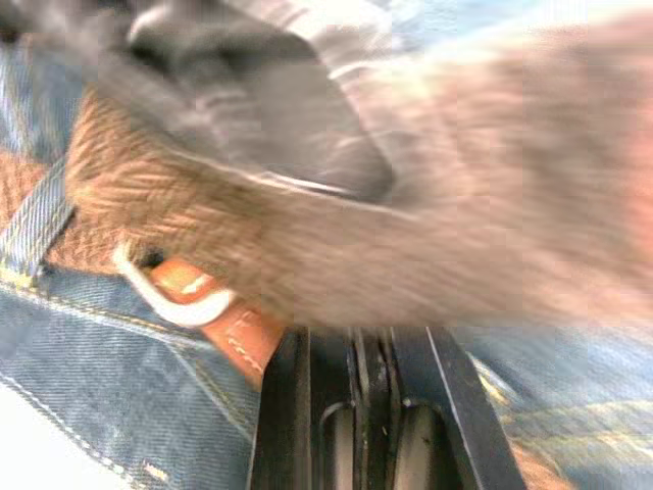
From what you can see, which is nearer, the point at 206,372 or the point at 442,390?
the point at 442,390

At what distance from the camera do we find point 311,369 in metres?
0.067

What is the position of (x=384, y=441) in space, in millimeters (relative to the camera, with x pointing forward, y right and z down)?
(65, 10, 32)

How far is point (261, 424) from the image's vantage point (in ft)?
0.198

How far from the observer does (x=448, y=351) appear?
0.232ft

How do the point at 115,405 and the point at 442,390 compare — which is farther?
the point at 115,405

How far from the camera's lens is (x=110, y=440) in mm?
100

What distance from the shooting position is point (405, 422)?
2.44 inches

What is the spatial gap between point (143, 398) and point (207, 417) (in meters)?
0.018

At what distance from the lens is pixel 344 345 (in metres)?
0.072

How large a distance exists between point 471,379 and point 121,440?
87 millimetres

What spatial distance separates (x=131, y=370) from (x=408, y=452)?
76 mm

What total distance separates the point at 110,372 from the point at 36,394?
0.071ft

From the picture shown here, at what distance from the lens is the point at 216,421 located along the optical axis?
0.096m

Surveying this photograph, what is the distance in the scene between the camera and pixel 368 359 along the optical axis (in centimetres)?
7.1

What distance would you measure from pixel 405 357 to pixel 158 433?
68mm

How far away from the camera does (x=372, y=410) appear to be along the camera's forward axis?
2.56 inches

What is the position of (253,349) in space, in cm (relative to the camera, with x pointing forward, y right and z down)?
(8.6, -1.6, 2.3)

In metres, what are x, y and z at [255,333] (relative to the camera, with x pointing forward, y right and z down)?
(0.087, -0.015, 0.020)
